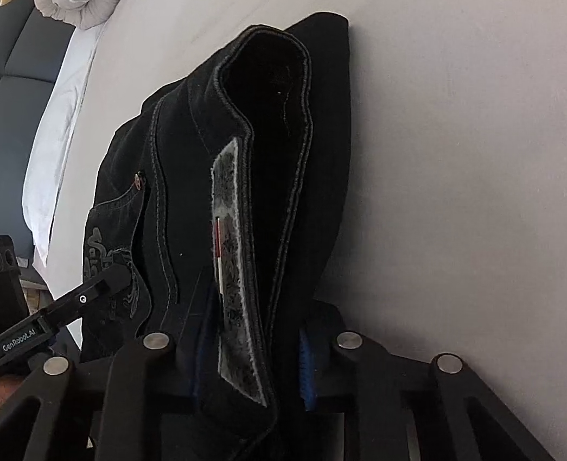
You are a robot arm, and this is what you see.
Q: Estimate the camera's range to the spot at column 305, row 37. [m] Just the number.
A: 0.122
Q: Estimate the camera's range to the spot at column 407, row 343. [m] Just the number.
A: 0.091
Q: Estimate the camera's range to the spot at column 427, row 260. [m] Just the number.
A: 0.090
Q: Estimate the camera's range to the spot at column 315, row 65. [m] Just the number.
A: 0.118
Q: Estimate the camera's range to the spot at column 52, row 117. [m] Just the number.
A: 1.031
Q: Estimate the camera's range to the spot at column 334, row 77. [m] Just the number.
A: 0.117
